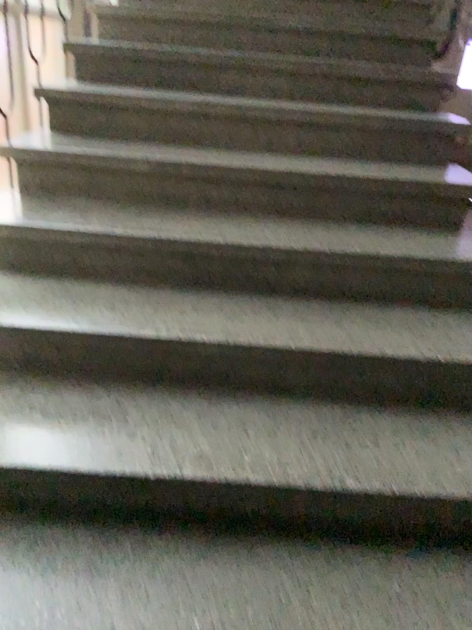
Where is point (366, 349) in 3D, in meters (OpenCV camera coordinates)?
(0.33, 0.10, 1.33)

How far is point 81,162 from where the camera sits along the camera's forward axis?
1.76 meters

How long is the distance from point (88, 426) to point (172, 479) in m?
0.23

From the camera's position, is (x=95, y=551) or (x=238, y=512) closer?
(x=95, y=551)

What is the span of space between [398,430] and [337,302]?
16.8 inches

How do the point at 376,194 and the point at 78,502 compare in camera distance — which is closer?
the point at 78,502

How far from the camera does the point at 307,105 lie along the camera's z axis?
76.9 inches

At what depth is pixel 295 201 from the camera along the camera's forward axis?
1.78 metres

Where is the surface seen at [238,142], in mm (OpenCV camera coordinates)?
(13, -616, 1958)

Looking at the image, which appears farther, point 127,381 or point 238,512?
point 127,381

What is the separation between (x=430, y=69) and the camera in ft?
7.29

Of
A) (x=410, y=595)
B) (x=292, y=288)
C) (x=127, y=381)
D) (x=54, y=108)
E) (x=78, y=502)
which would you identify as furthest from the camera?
(x=54, y=108)

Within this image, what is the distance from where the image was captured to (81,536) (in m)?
1.12

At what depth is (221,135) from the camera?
1961 mm

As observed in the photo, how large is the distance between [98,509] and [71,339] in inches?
17.1

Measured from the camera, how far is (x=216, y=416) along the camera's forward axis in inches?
50.4

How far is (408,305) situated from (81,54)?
66.7 inches

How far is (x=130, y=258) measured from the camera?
159cm

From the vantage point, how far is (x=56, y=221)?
158 centimetres

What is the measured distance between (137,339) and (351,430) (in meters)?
0.58

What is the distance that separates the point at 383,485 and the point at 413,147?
1345mm

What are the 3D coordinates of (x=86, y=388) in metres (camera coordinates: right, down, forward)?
(-0.38, 0.20, 1.33)

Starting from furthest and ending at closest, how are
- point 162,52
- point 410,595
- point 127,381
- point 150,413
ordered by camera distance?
point 162,52 > point 127,381 > point 150,413 > point 410,595
